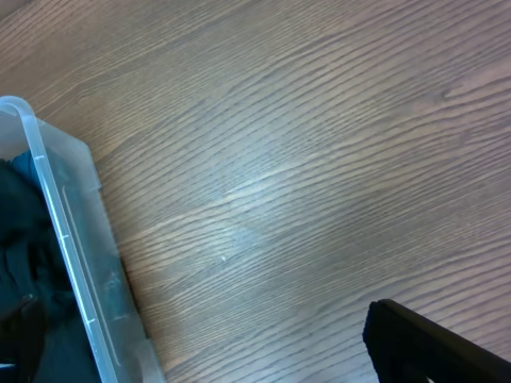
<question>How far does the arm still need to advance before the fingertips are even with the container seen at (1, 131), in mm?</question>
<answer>Something like 294mm.</answer>
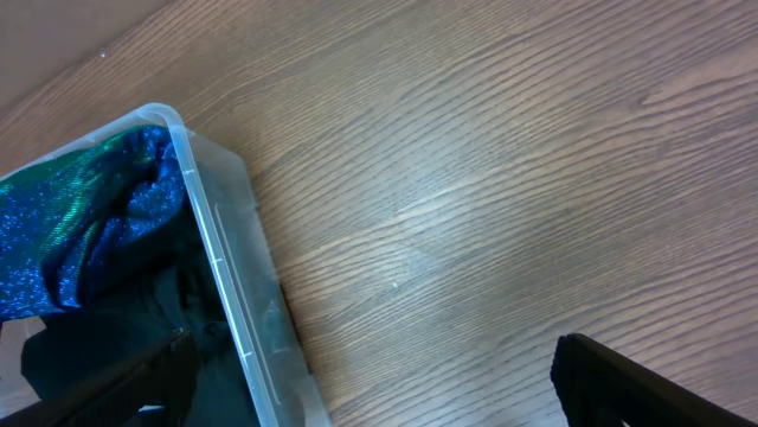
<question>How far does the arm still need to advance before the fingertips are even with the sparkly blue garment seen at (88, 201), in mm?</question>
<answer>Something like 228mm.</answer>
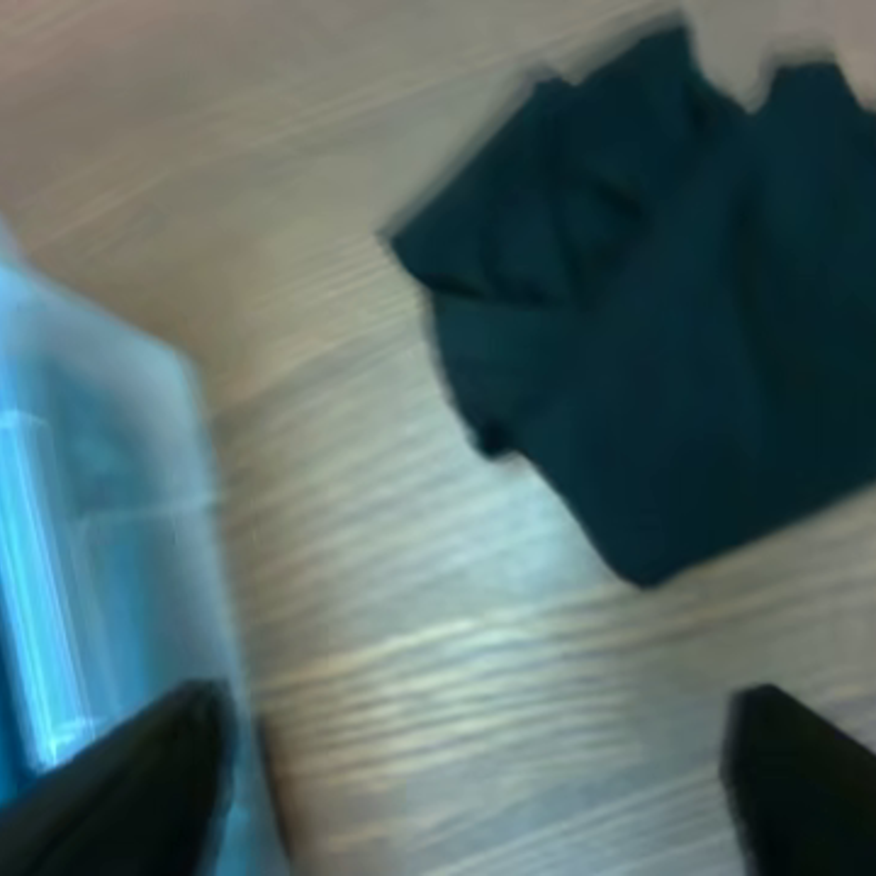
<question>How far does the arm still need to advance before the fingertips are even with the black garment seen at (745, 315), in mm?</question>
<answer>Something like 213mm.</answer>
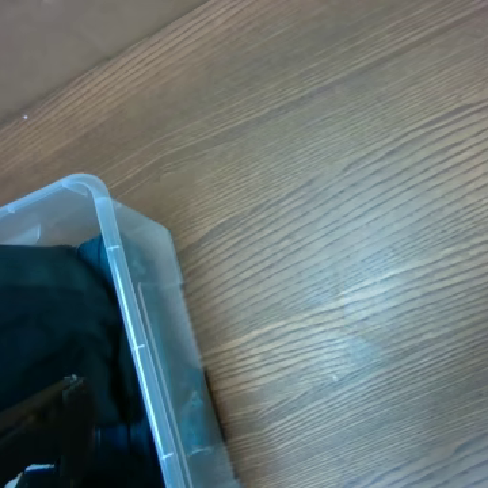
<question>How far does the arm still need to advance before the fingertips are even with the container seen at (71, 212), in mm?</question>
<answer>Something like 294mm.</answer>
